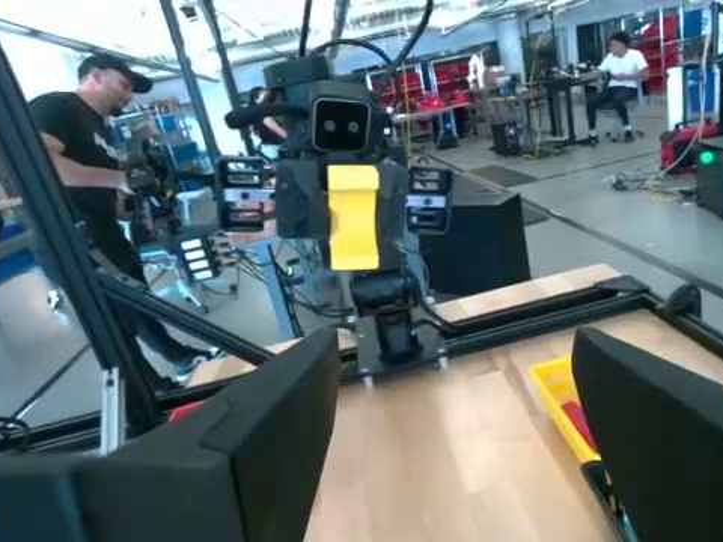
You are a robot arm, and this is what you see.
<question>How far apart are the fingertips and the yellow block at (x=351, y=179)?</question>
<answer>0.230 m</answer>
